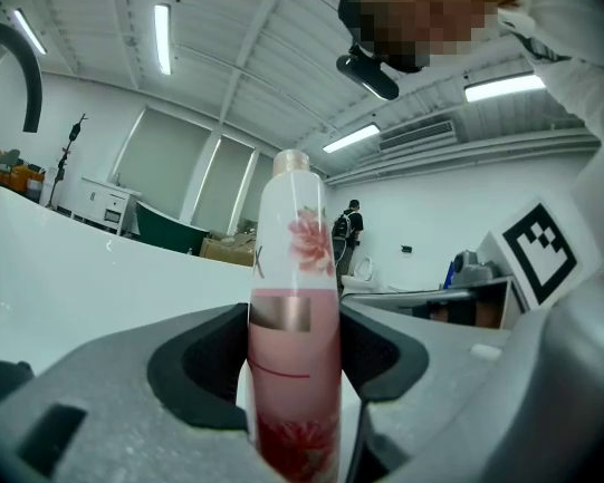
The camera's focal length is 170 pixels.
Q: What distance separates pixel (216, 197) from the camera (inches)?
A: Roughly 123.9 in from the viewpoint.
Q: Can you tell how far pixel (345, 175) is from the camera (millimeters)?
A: Maybe 3637 mm.
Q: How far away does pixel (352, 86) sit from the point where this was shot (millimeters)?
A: The camera is 1677 mm from pixel (352, 86).
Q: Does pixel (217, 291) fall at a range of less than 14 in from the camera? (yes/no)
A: no
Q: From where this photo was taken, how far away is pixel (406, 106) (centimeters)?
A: Estimated at 171.7 cm.
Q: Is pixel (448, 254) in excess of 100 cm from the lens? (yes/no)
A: yes
